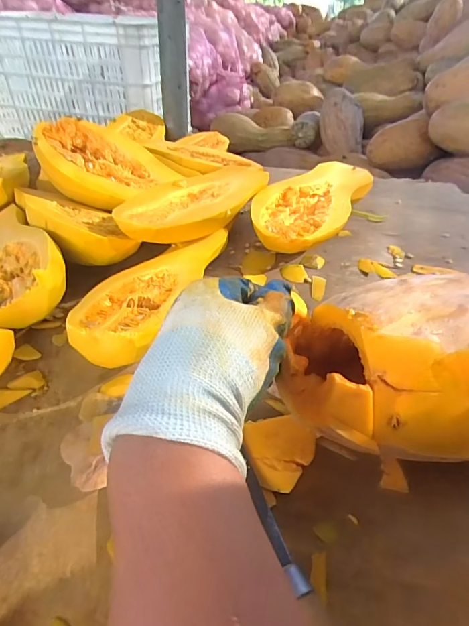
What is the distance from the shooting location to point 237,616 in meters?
0.107

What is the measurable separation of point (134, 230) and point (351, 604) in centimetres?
37.5

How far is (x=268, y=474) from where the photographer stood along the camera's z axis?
28.4 cm

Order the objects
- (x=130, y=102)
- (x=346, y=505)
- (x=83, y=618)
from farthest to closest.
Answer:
(x=130, y=102)
(x=346, y=505)
(x=83, y=618)

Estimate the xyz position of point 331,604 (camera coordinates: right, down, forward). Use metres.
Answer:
(0.061, 0.181, 0.232)

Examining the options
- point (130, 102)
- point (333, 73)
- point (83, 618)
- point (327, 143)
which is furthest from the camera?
point (333, 73)

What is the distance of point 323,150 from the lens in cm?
143.0

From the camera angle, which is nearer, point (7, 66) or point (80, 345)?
point (80, 345)

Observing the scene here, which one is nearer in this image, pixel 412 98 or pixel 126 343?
pixel 126 343

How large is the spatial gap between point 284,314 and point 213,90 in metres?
2.286

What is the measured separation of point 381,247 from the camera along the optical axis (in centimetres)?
60.1

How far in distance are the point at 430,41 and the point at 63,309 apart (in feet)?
7.369

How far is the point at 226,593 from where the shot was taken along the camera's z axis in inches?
4.33

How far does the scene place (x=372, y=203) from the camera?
733 millimetres

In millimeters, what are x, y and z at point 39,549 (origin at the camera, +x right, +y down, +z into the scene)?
(-131, 159, 251)

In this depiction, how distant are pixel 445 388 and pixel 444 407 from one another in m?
0.014

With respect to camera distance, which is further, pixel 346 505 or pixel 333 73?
pixel 333 73

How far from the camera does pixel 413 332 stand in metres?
0.235

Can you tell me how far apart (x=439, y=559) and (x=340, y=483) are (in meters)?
0.077

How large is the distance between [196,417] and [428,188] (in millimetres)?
806

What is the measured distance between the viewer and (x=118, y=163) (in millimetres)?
611

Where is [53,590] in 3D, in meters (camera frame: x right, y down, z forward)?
(-0.113, 0.174, 0.234)

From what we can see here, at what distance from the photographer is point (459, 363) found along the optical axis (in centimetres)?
23.3
